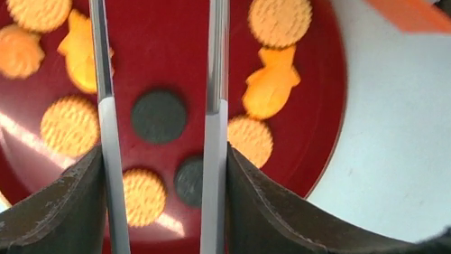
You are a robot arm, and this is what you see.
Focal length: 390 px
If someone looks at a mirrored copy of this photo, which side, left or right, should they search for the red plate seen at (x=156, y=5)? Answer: right
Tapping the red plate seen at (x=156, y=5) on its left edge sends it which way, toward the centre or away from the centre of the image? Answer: toward the centre
